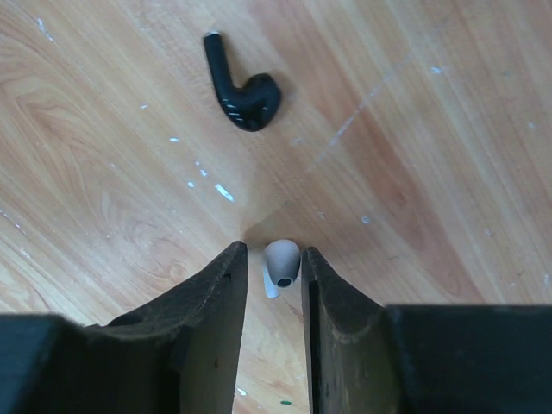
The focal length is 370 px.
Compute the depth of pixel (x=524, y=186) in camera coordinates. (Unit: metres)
Somewhere near 0.122 metres.
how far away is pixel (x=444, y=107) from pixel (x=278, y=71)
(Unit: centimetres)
My estimate is 5.3 centimetres.
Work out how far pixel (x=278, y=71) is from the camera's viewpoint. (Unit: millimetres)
116 millimetres or so.
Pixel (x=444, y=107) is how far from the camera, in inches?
Approximately 4.5 inches.
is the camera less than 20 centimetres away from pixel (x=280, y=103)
yes
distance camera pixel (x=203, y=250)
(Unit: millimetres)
Around 158 millimetres.
